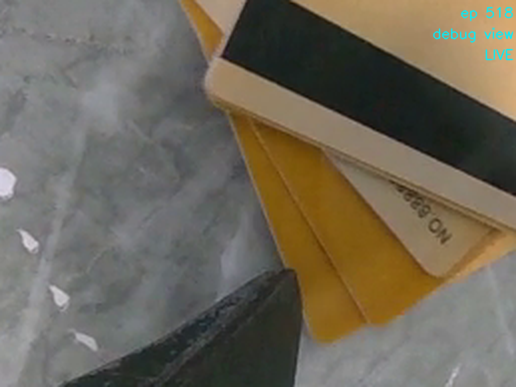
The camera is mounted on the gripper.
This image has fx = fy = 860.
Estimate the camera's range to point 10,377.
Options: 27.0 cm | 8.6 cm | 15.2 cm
15.2 cm
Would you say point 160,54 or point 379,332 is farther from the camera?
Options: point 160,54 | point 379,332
point 379,332
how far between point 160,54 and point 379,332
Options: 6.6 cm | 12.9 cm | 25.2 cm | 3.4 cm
6.6 cm
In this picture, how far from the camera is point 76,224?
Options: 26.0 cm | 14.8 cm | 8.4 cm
14.8 cm
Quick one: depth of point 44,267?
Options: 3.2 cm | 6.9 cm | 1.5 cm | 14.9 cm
14.9 cm
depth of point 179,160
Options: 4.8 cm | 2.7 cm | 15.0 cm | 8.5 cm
15.0 cm
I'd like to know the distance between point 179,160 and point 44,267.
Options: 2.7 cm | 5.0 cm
2.7 cm
